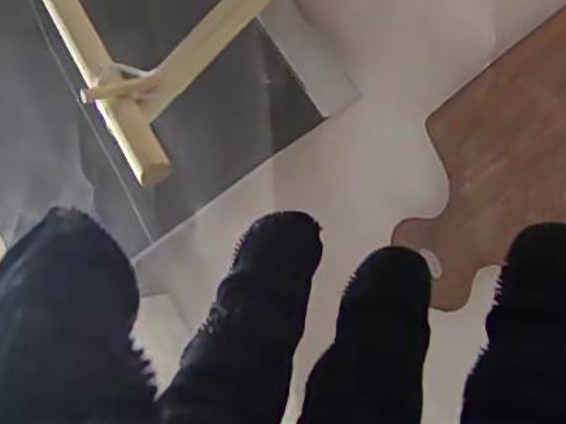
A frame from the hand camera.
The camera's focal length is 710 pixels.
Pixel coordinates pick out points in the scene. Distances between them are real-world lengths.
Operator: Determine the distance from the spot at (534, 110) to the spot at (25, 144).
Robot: Around 446 millimeters.
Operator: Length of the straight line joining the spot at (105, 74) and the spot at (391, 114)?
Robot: Around 227 millimeters.
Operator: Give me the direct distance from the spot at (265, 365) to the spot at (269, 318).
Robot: Around 8 millimeters.
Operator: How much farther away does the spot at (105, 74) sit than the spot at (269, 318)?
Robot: Around 206 millimeters.
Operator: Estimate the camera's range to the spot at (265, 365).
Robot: Around 112 millimeters.
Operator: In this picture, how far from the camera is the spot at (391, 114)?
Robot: Around 487 millimeters.
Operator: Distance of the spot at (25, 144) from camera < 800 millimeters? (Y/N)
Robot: Y.
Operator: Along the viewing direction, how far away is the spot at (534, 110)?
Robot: Around 442 millimeters.
